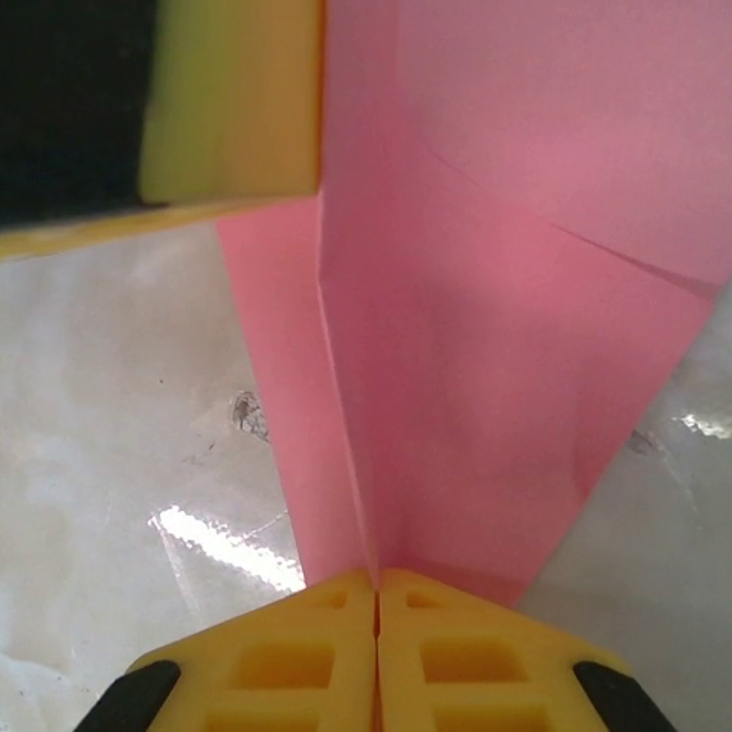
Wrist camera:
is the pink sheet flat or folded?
It's folded, with a raised crease running down toward the bottom of the view.

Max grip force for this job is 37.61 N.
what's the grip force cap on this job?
The grip force is capped at 37.61 N.

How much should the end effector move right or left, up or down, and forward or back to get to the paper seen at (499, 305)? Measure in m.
Shift 0.017 m right, 0.043 m up and 0.013 m forward.

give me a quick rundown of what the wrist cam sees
A pink, paper-like sheet with creases sits over a pale, shiny surface with some marks and glare. Two yellow fingers with black parts come in from the bottom edge and meet at the sheet. A blurry yellow and black object fills the top left corner.

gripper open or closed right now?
Closed, fingertips together

